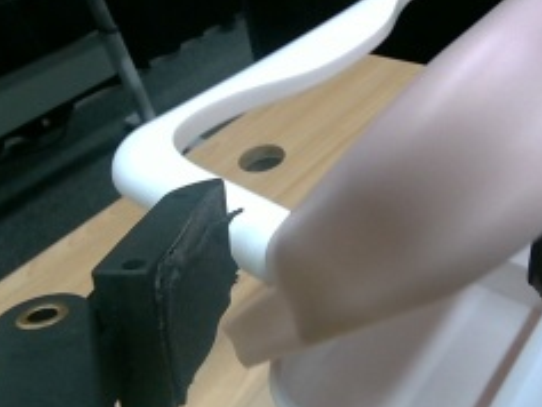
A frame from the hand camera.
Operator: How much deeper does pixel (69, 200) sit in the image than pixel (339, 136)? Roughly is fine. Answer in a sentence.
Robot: Pixel (69, 200) sits 124 cm further back.
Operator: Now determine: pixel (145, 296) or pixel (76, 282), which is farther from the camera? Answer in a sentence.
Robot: The farther one is pixel (76, 282).
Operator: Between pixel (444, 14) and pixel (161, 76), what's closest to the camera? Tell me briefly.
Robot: Closer: pixel (444, 14)
